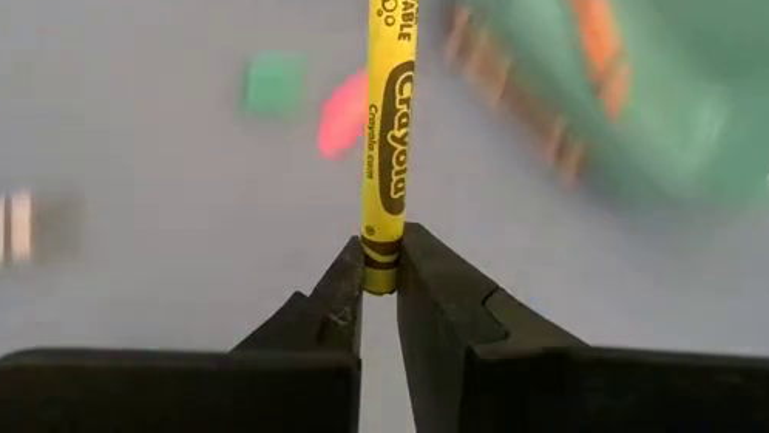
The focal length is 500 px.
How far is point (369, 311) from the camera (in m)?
0.091
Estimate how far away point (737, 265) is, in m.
0.224
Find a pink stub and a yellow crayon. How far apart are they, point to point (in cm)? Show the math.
Pink stub: at (343, 110), depth ~ 18.9 cm
Yellow crayon: at (388, 78), depth ~ 8.3 cm
Offset in the image plane ~ 0.5 cm
Depth offset = 18.9 - 8.3 = 10.6 cm
Total distance = sqrt(offset in the image plane**2 + depth offset**2) = sqrt(0.5**2 + 10.6**2) = 10.6 cm
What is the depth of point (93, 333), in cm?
15.3
